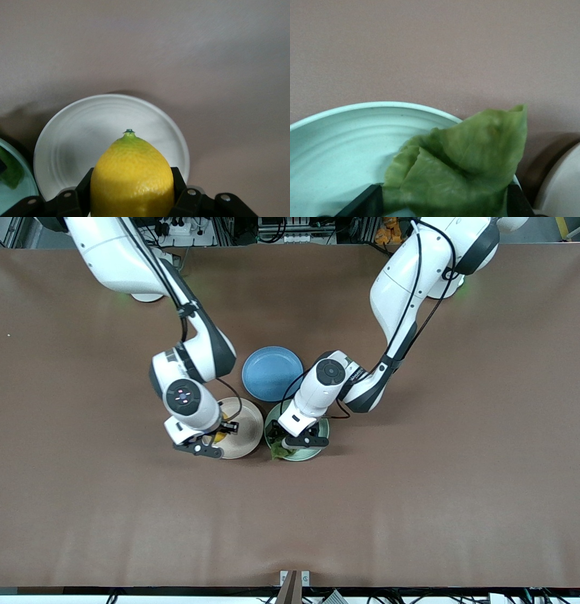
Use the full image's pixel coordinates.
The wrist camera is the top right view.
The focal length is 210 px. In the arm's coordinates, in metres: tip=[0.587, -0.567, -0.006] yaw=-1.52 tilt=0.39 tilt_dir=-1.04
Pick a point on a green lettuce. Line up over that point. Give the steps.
Green lettuce: pixel (459, 180)
Spot straight below the gripper: (445, 194)
Error right in the image: about 0.002 m
Error up in the image: about 0.016 m
Image right, in the arm's axes = (cos(yaw), sin(yaw)) = (cos(-1.52), sin(-1.52)) = (0.051, -0.999)
Image up, in the arm's axes = (-sin(yaw), cos(yaw)) = (0.999, 0.051)
Move = error right * image right + error up * image up = 0.002 * (0.051, -0.999) + 0.016 * (0.999, 0.051) = (0.016, -0.001) m
Target = tip + move = (0.587, -0.567) + (0.016, -0.001) = (0.603, -0.568) m
Distance to move = sqrt(0.016^2 + (-0.001)^2) = 0.016 m
Lined up to begin with (within 0.02 m)? 0.016 < 0.02, so yes
